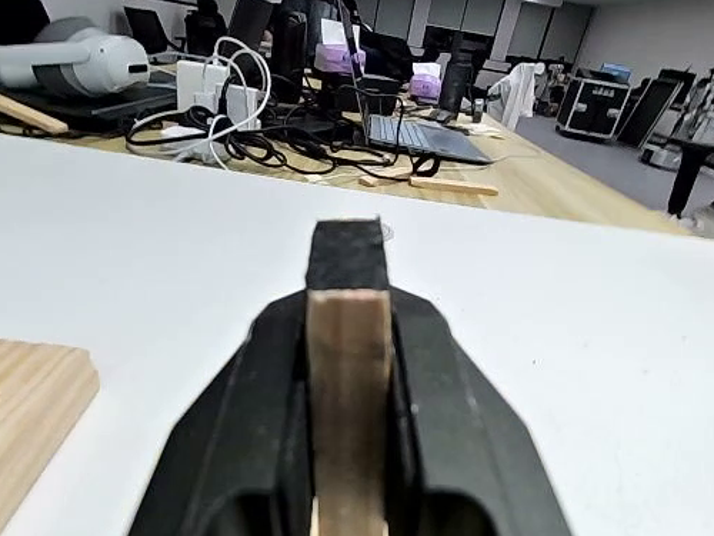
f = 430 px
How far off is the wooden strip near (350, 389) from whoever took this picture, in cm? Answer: 6.7 centimetres.
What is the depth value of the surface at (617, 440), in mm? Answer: 229 millimetres.
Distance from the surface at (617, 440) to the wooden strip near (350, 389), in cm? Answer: 22.3 centimetres.
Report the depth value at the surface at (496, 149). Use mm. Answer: 882 millimetres.
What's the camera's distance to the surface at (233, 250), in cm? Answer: 32.8 centimetres.
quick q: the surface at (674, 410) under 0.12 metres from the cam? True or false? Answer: False.
